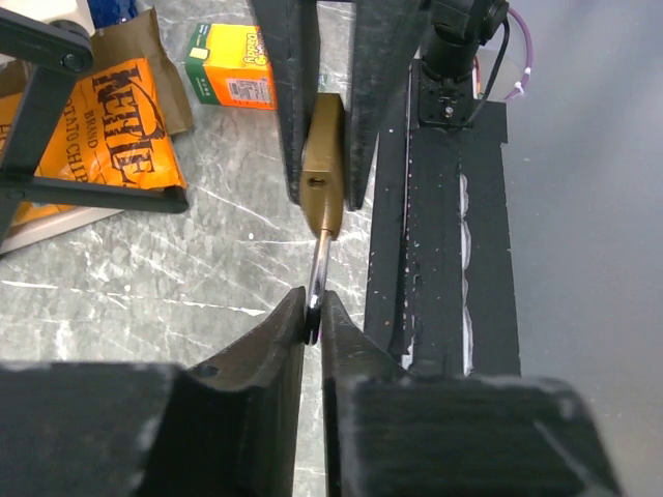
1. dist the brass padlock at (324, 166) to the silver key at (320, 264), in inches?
1.4 in
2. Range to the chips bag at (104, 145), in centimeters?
41.7 cm
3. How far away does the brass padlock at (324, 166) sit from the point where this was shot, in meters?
0.113 m
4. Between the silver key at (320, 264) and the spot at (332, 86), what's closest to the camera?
the silver key at (320, 264)
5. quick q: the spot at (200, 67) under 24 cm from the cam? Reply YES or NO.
NO
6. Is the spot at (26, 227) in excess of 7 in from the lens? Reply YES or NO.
YES
